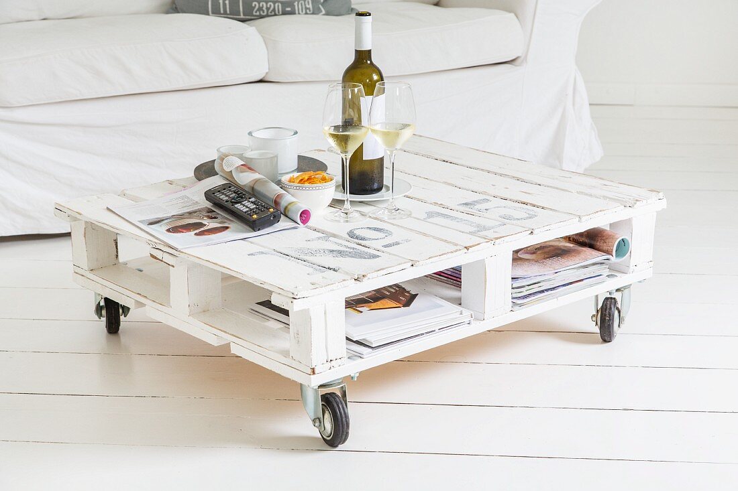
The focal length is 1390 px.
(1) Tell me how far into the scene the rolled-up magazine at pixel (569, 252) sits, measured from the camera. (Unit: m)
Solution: About 2.42 m
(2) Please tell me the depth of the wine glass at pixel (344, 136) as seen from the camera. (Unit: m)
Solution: About 2.22 m
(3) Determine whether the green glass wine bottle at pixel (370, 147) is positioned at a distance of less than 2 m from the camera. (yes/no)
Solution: No
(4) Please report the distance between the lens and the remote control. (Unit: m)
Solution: About 2.24 m
